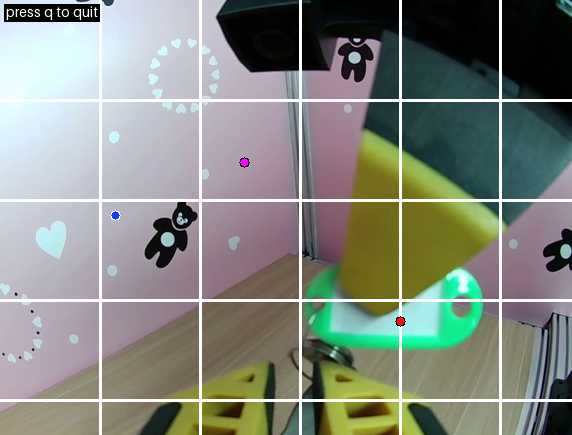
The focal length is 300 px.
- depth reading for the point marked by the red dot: 71 mm.
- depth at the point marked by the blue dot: 498 mm.
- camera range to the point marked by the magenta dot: 714 mm.
